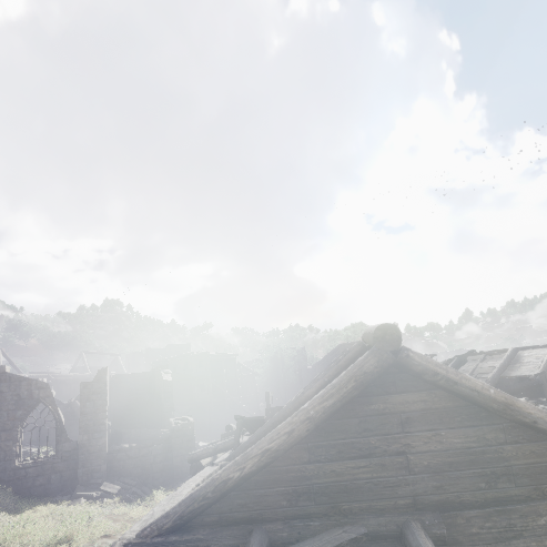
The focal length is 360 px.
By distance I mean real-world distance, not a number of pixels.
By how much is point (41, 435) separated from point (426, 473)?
34.6 metres

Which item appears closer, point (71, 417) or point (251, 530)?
point (251, 530)

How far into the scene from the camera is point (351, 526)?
4.84m

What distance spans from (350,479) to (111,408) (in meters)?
37.5

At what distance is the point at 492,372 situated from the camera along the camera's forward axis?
70.1ft

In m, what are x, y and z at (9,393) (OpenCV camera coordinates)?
(-13.59, 6.34, 18.71)

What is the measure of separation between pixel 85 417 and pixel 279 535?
17.9m

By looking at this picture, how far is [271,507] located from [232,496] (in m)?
0.63

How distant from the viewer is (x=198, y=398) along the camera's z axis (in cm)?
4117

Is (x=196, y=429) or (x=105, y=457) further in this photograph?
(x=196, y=429)

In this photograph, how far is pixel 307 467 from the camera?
540cm

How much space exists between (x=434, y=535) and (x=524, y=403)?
92.5 inches

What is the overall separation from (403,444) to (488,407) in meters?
1.40

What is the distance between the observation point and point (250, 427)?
39.3 ft

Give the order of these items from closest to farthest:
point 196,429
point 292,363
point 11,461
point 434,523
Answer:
point 434,523, point 11,461, point 196,429, point 292,363

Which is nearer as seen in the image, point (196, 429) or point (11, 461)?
point (11, 461)

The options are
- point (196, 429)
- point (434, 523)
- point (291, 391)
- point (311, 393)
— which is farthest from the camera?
point (291, 391)

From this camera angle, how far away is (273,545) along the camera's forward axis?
507 centimetres

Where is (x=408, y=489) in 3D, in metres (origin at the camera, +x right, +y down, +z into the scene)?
(2.06, 3.32, 5.16)

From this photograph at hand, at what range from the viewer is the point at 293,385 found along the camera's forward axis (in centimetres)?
6811

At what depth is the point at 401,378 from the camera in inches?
216

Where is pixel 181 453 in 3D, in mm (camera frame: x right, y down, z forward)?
(-5307, 10607, 20474)

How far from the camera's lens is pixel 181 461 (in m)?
20.3
